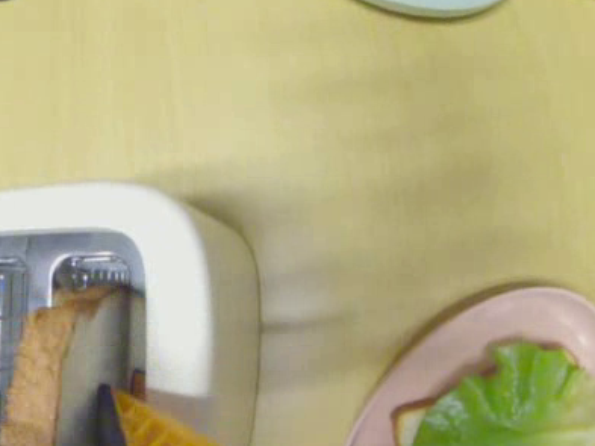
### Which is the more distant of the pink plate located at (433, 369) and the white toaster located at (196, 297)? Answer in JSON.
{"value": "pink plate"}

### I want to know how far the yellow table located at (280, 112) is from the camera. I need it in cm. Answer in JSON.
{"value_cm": 32.6}

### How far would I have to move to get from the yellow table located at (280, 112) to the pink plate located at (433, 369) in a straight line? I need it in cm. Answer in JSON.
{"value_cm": 20.8}

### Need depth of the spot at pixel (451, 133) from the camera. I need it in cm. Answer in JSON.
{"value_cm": 32.2}

